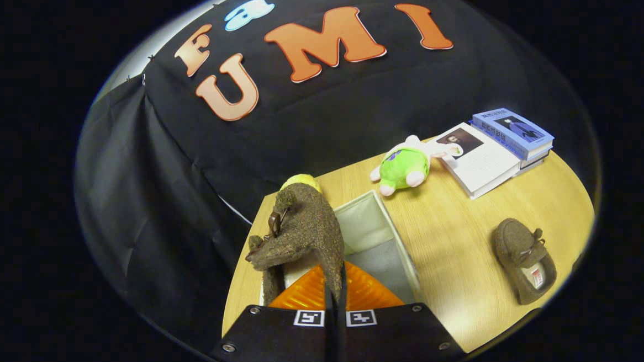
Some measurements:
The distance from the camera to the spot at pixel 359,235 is 30.3 cm.
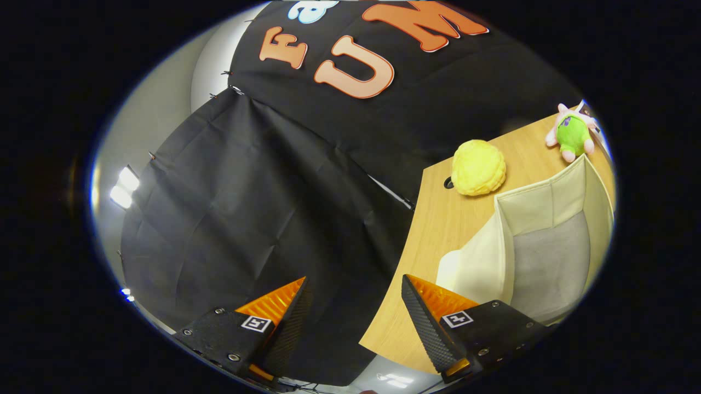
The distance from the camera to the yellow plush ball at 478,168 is 35.6 cm.
